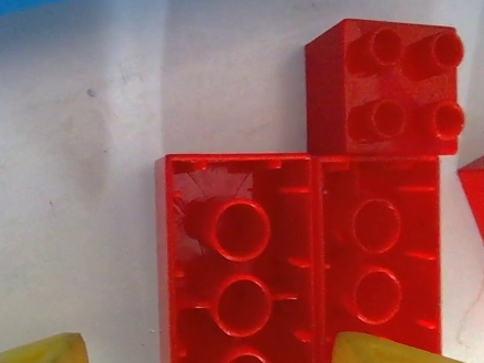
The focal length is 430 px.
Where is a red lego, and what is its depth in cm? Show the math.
Location: (381, 78)
Edges: (307, 86), (455, 88)
Span in the image = √((455 - 307)² + (88 - 86)²) = 148 px
Real span ≈ 3.5 cm
Depth = focal length × real span / span in the image = 430 × 3.5 / 148 = 10.2 cm
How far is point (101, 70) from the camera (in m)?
0.104
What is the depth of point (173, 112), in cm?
10.8
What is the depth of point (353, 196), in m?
0.095
